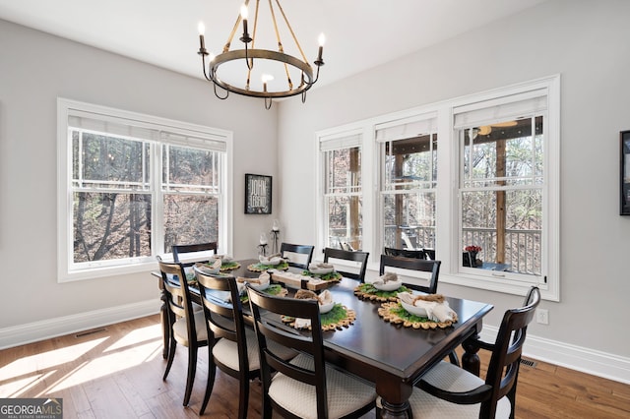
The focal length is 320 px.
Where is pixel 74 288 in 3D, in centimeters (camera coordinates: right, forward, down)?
(-261, 345, 86)

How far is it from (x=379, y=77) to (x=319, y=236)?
2298 millimetres

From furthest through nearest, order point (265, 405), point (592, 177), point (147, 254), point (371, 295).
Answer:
point (147, 254)
point (592, 177)
point (371, 295)
point (265, 405)

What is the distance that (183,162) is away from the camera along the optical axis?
4.35m

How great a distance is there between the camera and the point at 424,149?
12.1ft

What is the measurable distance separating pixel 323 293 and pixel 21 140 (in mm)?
3413

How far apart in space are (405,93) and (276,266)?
2480 mm

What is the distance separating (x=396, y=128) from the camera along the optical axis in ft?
12.6

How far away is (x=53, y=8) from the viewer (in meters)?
2.85

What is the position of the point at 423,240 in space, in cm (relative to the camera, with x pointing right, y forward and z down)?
(126, 370, 36)

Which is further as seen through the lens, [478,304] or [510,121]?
[510,121]

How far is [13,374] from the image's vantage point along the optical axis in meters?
2.55

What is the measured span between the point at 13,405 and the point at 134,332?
1.26m

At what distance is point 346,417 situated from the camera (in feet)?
4.65

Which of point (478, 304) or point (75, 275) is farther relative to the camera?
point (75, 275)

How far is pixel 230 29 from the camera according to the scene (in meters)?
3.20

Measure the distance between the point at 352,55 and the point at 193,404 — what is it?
12.1 ft

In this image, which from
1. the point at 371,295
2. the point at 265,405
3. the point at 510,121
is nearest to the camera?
the point at 265,405

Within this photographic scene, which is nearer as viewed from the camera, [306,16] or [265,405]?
[265,405]

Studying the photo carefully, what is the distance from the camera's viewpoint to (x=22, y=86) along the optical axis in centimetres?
312

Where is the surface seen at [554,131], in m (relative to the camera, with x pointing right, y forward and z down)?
(2.06, 2.73, -0.67)

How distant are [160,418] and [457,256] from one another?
2.96 m

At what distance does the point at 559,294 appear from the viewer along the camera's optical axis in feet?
8.92
